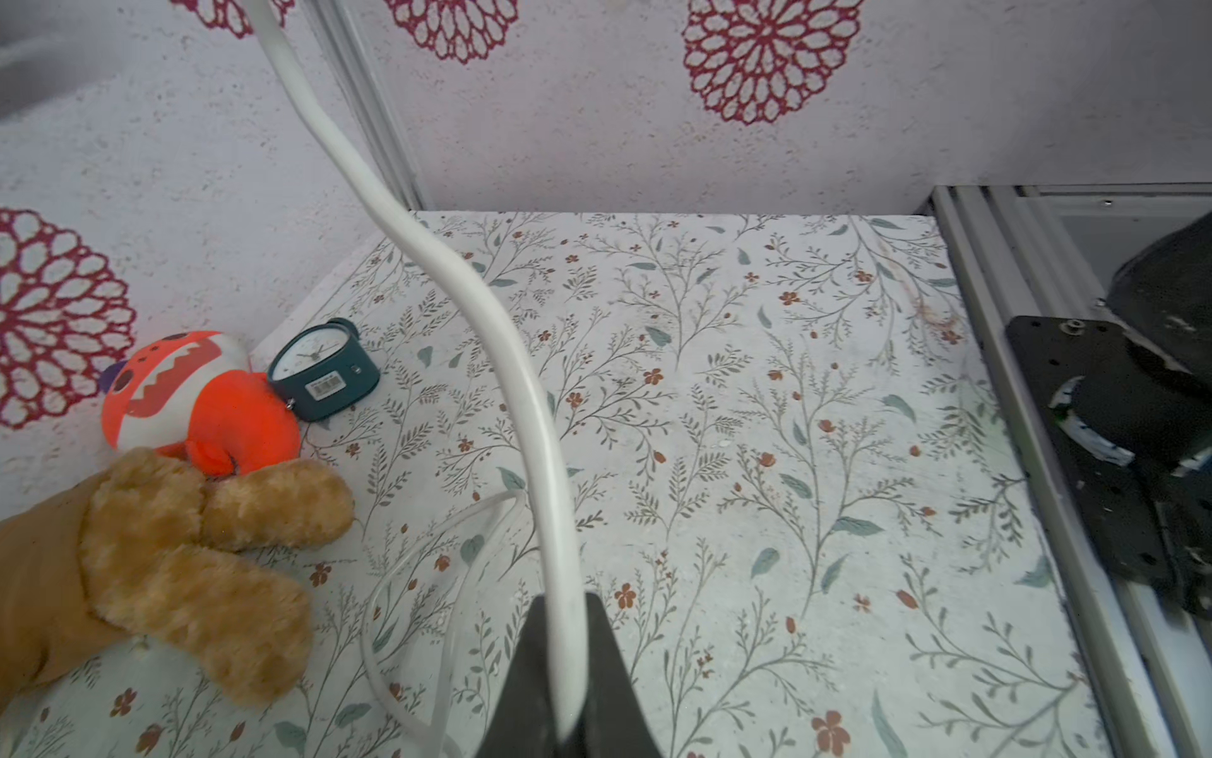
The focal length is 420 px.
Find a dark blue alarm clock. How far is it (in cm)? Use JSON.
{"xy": [320, 371], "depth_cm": 40.2}
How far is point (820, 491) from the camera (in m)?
0.304
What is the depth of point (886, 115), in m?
0.459
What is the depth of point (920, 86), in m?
0.433
